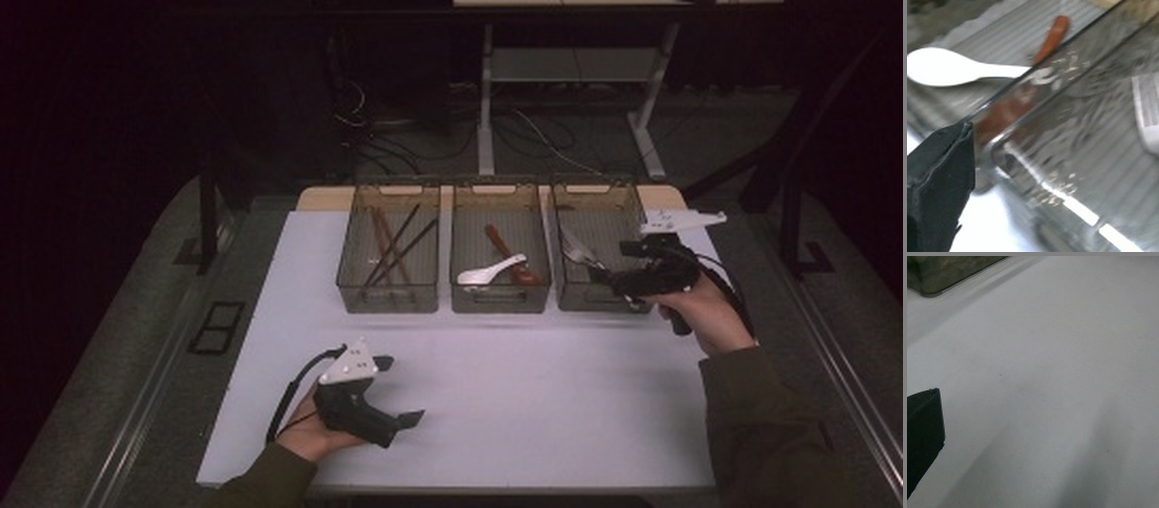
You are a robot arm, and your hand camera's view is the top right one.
Would you say the bin wall near column 1040, row 159 lies more than 290 millimeters from where the camera is?
Answer:
No
does the spot at pixel column 908, row 176 sit closer to the lens than the spot at pixel column 1076, row 217 does
Answer:
Yes
In this picture, how far from the camera is the spot at pixel column 1051, row 194?
Answer:
213 millimeters
Is the spot at pixel column 949, row 163 more remote from the camera than the spot at pixel column 907, row 29?
Answer:
No
